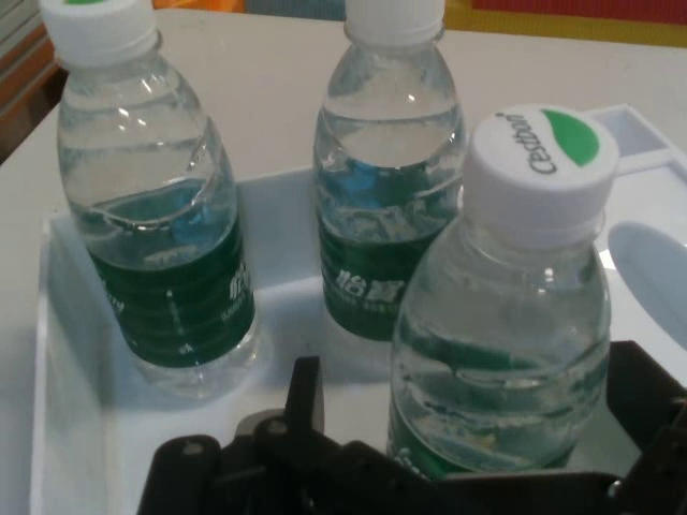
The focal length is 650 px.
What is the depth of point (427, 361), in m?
0.173
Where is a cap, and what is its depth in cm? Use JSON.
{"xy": [542, 161], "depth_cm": 13.6}
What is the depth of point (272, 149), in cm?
46.5
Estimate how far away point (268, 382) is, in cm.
31.7
